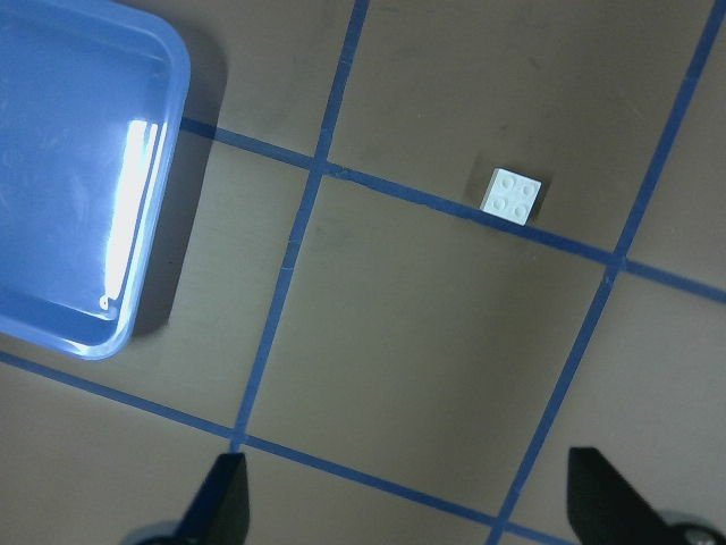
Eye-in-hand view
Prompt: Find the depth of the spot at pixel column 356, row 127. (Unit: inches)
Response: 15.5 inches

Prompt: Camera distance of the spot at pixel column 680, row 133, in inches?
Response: 14.9 inches

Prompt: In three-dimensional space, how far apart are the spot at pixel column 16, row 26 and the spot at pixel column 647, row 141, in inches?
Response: 18.8 inches

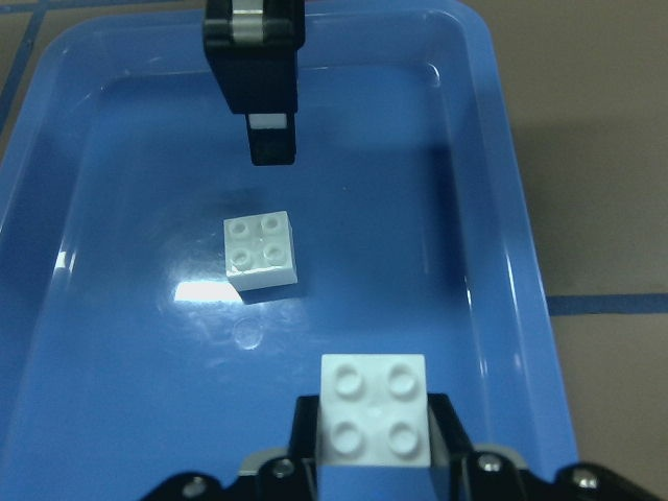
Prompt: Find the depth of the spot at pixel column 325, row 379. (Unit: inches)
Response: 5.7 inches

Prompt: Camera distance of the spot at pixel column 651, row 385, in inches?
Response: 8.4 inches

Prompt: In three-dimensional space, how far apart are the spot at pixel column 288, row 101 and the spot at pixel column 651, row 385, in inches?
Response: 7.7 inches

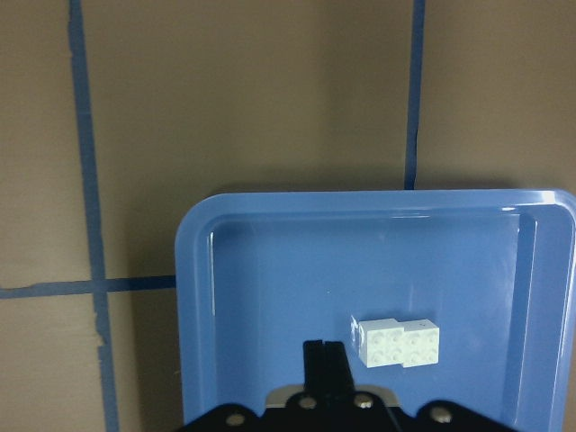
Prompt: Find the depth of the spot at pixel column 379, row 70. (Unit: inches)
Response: 12.6 inches

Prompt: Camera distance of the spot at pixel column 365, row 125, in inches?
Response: 12.8 inches

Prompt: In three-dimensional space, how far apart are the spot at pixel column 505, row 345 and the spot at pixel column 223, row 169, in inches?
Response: 11.8 inches

